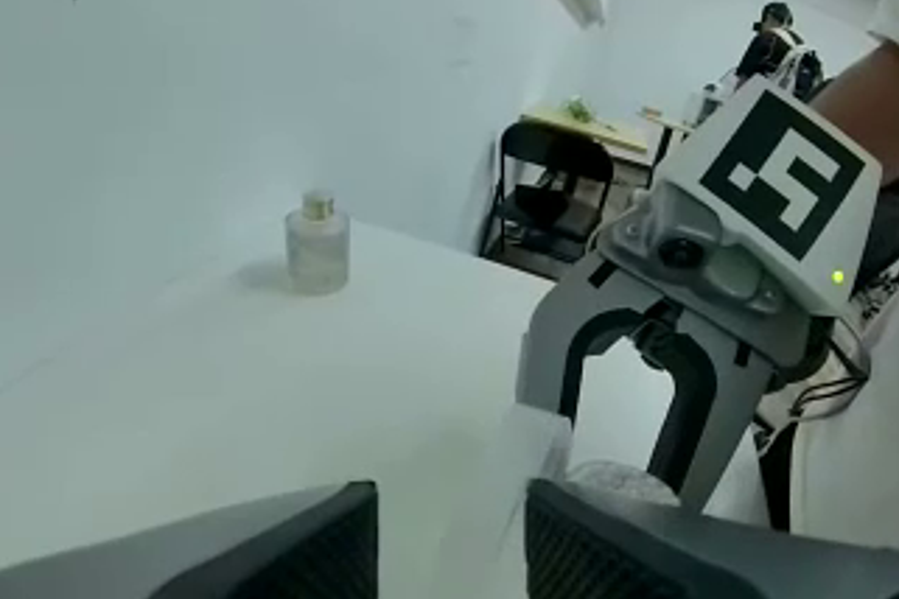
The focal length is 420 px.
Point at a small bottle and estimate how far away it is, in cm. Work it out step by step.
Location: (320, 239)
Opposite edges: (317, 191), (317, 292)
Apparent size = 292 - 191 = 101 px
Real size ≈ 10.3 cm
Depth = focal length * real size / apparent size = 420 * 10.3 / 101 = 42.8 cm
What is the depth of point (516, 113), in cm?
172.0
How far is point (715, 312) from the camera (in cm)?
16.1
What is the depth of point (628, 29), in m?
3.348
